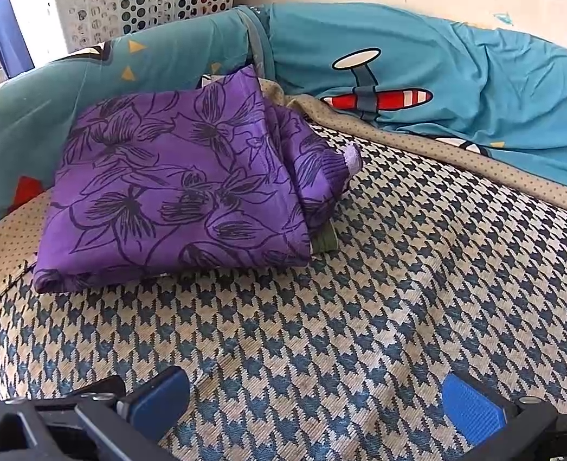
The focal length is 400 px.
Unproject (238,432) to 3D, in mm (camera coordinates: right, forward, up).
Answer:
(-29, 220, -120)

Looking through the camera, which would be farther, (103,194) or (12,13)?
(12,13)

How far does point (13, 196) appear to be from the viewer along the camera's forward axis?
38.7 centimetres

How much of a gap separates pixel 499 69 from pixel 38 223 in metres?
0.57

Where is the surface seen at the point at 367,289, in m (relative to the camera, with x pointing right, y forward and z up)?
(0.068, 0.318, -0.047)

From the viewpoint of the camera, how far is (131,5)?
522 mm

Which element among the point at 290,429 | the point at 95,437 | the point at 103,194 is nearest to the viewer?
the point at 95,437

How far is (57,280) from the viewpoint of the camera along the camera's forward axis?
0.29m

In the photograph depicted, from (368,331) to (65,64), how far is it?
17.35 inches

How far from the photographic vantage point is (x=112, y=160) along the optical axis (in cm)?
36.8

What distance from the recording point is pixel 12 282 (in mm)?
323

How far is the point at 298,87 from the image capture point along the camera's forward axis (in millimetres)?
617

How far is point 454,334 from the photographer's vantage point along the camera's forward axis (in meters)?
0.27

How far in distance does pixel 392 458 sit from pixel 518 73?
1.482ft

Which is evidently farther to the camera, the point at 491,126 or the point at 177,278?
the point at 491,126

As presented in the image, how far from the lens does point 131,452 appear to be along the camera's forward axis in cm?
6.2

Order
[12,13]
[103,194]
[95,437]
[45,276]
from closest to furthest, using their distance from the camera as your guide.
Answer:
[95,437]
[45,276]
[103,194]
[12,13]

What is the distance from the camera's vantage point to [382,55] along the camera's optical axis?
1.699ft

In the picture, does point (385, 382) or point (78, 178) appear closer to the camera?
point (385, 382)

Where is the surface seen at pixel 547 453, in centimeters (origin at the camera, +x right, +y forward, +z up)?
(5.8, 6.5, -4.8)

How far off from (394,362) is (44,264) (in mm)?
272

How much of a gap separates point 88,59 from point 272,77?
30.0 cm

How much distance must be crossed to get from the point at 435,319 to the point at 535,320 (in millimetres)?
88
